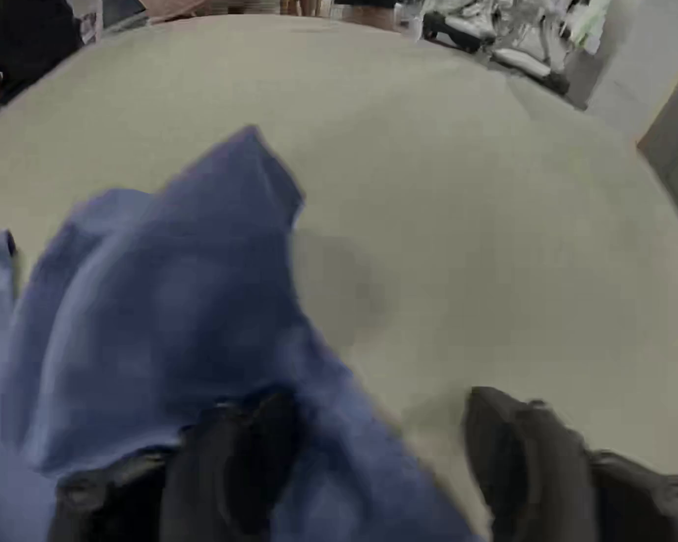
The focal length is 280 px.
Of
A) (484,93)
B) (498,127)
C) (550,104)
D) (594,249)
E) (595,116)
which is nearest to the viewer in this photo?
(594,249)

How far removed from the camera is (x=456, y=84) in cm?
25.6

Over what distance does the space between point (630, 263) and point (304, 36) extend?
0.460 meters

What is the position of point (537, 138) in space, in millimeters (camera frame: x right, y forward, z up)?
(198, 214, 138)

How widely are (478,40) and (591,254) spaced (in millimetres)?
3278

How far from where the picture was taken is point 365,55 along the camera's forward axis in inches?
10.59

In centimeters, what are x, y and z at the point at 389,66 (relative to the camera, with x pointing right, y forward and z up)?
(4.8, 25.6, 23.1)

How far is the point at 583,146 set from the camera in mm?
240

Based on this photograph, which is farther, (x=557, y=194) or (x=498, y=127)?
(x=498, y=127)

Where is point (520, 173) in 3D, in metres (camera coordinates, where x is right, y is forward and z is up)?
(0.134, 0.172, 0.075)

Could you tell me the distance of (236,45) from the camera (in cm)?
26.6

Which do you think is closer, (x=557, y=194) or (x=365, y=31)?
(x=557, y=194)

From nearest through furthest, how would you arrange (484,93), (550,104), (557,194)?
(557,194) → (484,93) → (550,104)

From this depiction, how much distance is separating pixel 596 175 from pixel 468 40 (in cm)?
314.0

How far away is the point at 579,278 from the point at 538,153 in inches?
5.52

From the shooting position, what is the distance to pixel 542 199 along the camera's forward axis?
0.521ft

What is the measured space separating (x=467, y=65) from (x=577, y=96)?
8.806 ft

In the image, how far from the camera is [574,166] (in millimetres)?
200

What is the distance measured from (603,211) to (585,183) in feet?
0.126

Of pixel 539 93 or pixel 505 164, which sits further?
pixel 539 93

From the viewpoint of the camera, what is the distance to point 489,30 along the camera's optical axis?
193.2cm

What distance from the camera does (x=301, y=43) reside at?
0.278 meters

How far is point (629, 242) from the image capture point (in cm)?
15.2
